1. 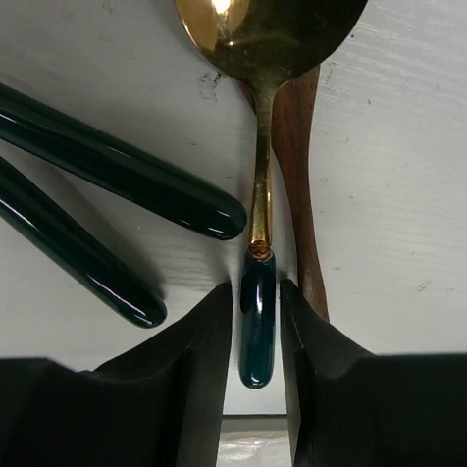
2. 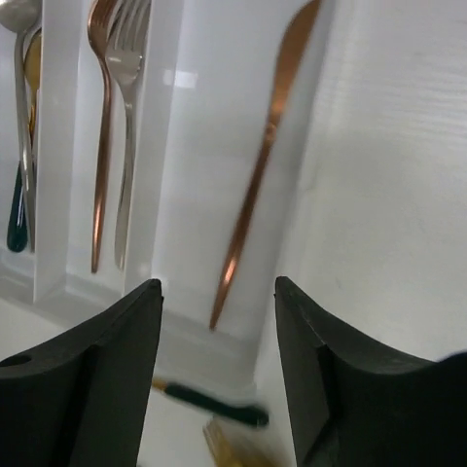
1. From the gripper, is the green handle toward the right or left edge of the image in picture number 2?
left
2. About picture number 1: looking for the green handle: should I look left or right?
left
